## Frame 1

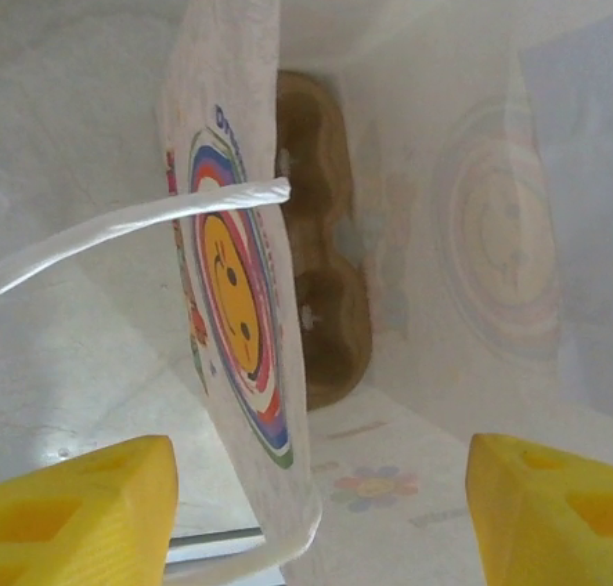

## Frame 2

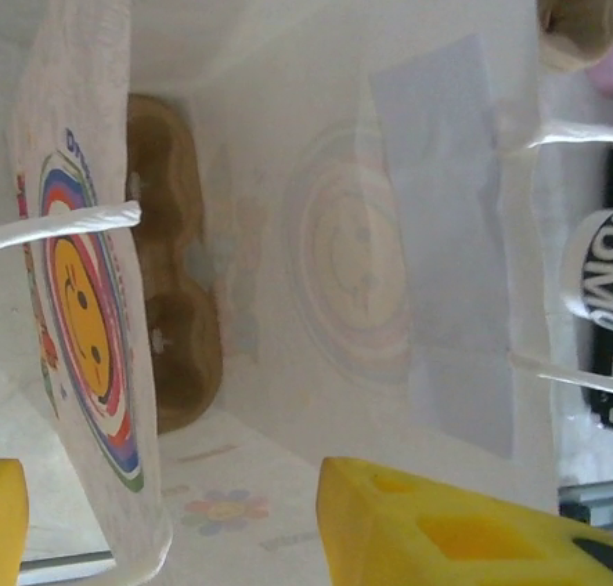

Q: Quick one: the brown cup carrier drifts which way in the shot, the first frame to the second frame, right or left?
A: left
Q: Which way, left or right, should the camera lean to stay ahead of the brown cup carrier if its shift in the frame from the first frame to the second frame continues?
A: left
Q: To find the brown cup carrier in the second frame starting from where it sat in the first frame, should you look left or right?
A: left
